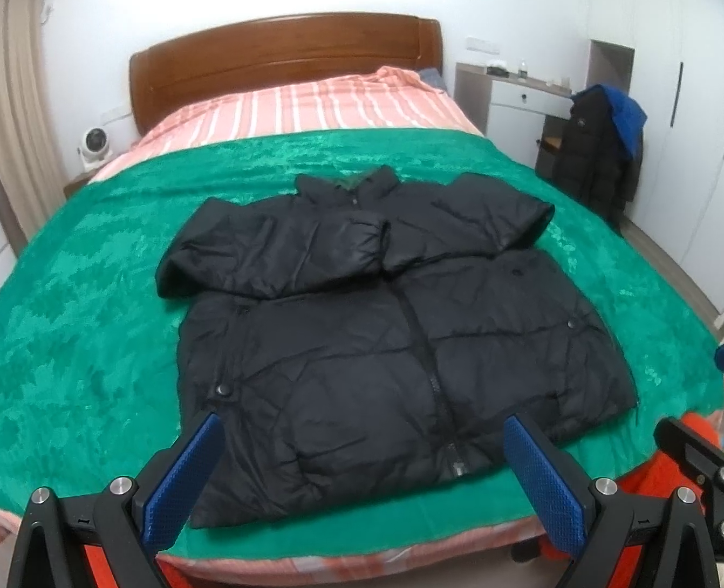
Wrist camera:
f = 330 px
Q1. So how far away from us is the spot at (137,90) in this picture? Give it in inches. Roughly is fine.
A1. approximately 52 inches

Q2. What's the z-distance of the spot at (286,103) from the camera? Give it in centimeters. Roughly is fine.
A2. approximately 132 centimeters

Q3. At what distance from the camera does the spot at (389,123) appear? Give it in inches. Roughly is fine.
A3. approximately 46 inches

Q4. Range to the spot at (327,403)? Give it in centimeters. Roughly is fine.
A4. approximately 25 centimeters

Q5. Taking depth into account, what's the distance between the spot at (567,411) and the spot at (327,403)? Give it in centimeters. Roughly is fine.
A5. approximately 22 centimeters

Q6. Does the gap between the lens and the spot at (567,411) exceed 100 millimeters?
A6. yes

